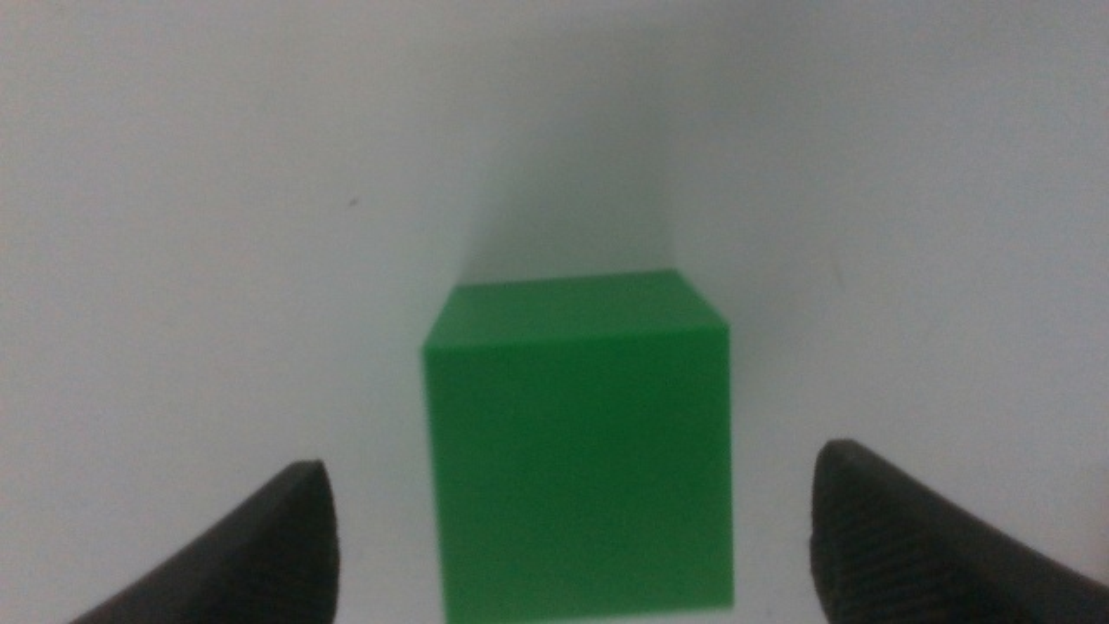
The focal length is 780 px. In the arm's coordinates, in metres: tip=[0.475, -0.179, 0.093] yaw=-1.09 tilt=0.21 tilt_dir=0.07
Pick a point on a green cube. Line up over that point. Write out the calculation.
Green cube: pixel (581, 446)
Spot straight below the gripper: (572, 491)
Error right in the picture ≈ 0.001 m
Error up in the picture ≈ 0.007 m
Picture right, in the arm's axes = (cos(yaw), sin(yaw)) = (cos(-1.09), sin(-1.09)) = (0.462, -0.887)
Picture up, in the arm's axes = (-sin(yaw), cos(yaw)) = (0.887, 0.462)
Move = error right · picture right + error up · picture up = 0.001 · (0.462, -0.887) + 0.007 · (0.887, 0.462) = (0.007, 0.002) m
Target = tip + move = (0.475, -0.179) + (0.007, 0.002) = (0.482, -0.177) m
Length of the move = √(0.007² + 0.002²) = 0.007 m
Already lined up (within 0.02 m)? 0.007 < 0.02, so yes
